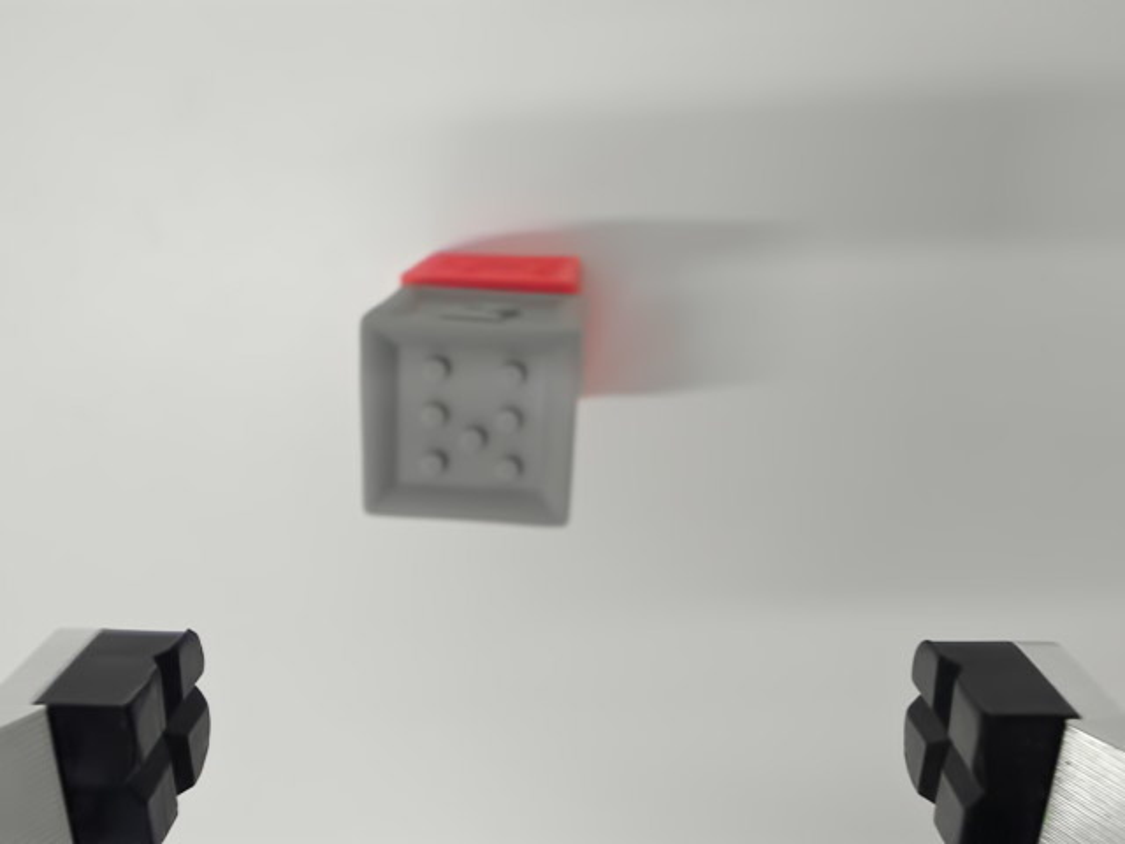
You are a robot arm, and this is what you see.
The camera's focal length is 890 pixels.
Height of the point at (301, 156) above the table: 0.0 cm
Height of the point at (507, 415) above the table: 10.3 cm
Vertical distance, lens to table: 32.7 cm
